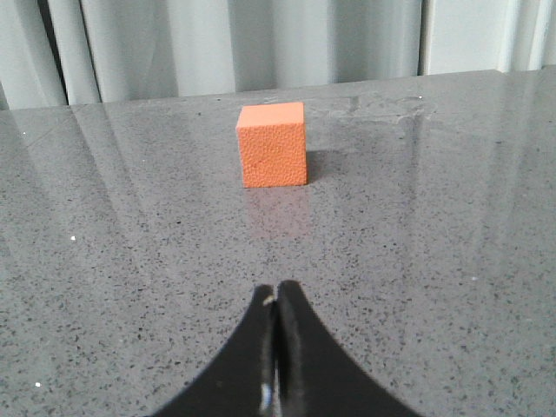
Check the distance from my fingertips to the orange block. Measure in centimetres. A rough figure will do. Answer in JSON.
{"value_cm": 27}
